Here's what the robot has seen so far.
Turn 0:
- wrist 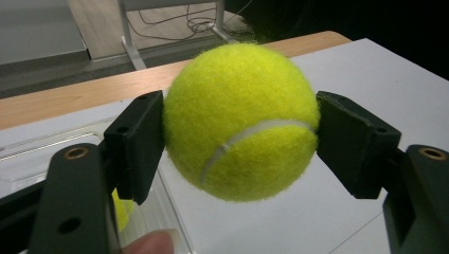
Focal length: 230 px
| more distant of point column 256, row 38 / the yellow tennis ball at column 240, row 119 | point column 256, row 38 |
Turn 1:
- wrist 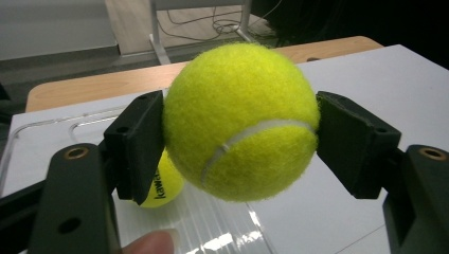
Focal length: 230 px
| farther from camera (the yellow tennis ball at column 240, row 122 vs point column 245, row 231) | point column 245, row 231 |
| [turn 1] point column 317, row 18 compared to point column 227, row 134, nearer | point column 227, row 134 |
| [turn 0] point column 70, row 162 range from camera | 0.068 meters |
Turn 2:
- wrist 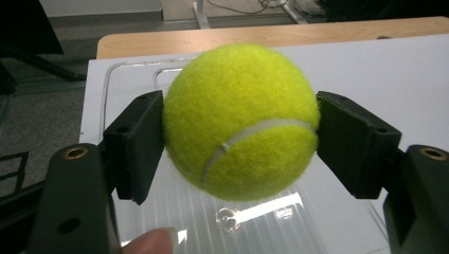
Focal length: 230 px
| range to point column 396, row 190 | 0.072 meters |
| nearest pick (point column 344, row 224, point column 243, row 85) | point column 243, row 85 |
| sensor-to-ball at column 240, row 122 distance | 0.066 meters |
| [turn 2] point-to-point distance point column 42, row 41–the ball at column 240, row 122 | 1.431 meters |
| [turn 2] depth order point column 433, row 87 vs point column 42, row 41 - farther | point column 42, row 41 |
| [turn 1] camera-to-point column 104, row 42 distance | 1.583 meters |
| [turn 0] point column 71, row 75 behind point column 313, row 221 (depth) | 1.222 meters |
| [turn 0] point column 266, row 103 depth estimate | 0.068 meters |
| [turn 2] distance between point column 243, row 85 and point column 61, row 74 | 1.370 meters |
